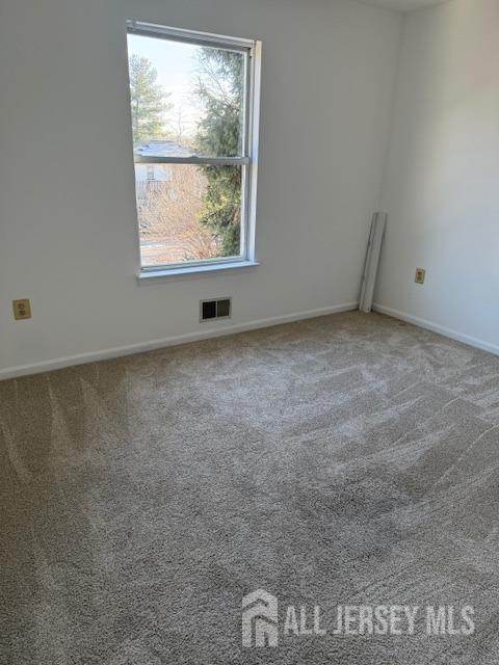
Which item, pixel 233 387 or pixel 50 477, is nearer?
pixel 50 477

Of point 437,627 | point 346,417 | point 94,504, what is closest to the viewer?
point 437,627

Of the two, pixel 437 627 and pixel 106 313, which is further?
pixel 106 313

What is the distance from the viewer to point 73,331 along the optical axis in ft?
9.04

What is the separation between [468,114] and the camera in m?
3.06

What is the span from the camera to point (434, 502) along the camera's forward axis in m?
1.79

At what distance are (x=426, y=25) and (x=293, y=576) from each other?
3.60 metres

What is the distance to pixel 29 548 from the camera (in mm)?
1516

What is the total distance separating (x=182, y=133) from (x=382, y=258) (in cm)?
196

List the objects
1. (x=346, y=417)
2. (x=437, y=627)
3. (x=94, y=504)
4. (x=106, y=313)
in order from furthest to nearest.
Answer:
(x=106, y=313) > (x=346, y=417) > (x=94, y=504) > (x=437, y=627)

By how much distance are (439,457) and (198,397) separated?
1236mm

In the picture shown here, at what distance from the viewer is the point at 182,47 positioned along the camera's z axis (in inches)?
104

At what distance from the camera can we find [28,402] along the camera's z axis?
7.80 feet

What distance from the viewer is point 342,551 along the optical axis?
1.55 meters

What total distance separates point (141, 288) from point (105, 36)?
137 centimetres

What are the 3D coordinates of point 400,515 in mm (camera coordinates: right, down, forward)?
(570, 691, 1716)

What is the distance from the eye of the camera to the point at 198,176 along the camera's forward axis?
294 centimetres

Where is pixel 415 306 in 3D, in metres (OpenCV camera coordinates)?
(1.34, -0.21, 3.68)

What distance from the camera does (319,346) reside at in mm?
3201

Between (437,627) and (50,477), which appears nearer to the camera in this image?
(437,627)

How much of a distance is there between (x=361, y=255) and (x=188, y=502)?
275 centimetres

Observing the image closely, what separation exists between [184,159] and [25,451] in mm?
1883

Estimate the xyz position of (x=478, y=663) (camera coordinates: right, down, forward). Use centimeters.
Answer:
(62, 89, 122)
